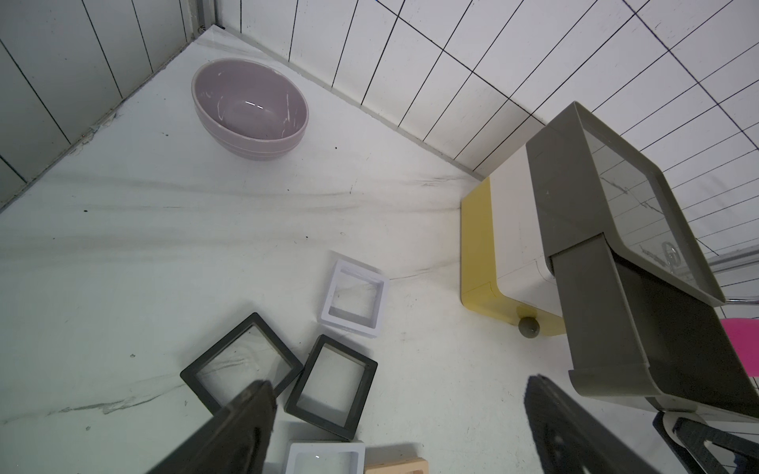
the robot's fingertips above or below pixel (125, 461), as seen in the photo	above
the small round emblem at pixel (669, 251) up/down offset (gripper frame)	0.056 m down
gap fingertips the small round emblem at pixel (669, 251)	0.365 m
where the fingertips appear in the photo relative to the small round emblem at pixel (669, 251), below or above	below
